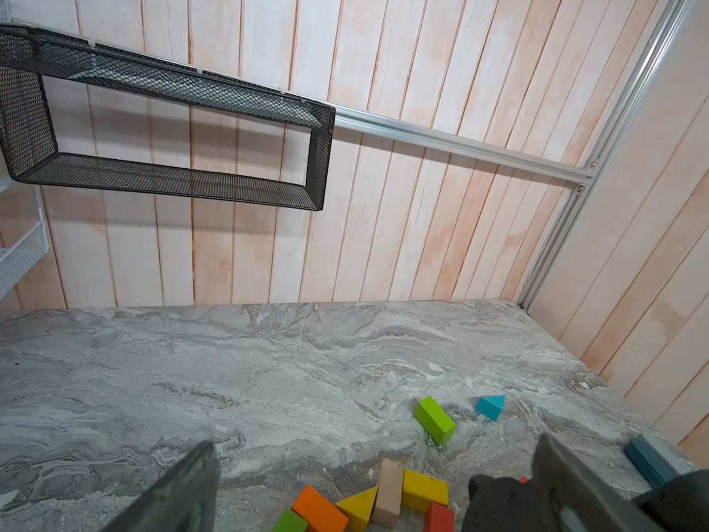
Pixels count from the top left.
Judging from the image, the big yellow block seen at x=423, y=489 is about 2.3 inches long.
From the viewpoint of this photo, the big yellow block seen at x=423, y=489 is 15.3 inches away.
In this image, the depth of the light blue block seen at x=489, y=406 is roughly 21.0 inches.
